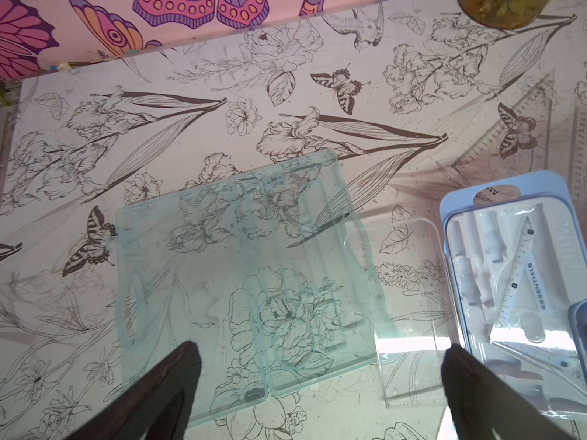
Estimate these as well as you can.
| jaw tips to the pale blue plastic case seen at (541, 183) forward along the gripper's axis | 161 millimetres |
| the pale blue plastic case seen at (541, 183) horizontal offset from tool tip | right by 209 millimetres |
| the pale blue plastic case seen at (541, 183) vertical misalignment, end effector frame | up by 8 millimetres |
